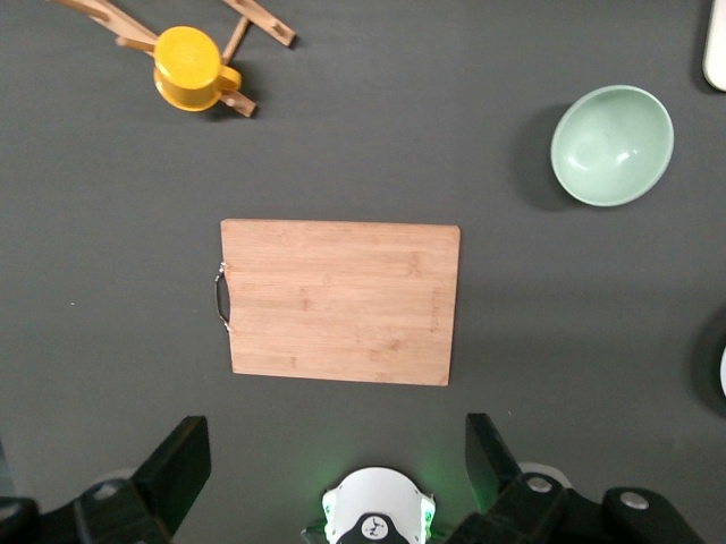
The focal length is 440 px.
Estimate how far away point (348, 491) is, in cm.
70.4
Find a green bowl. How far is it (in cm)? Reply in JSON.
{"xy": [614, 136], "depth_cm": 54.3}
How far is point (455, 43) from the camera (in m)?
0.540
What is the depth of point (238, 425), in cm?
72.1
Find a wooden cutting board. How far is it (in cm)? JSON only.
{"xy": [336, 300], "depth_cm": 63.5}
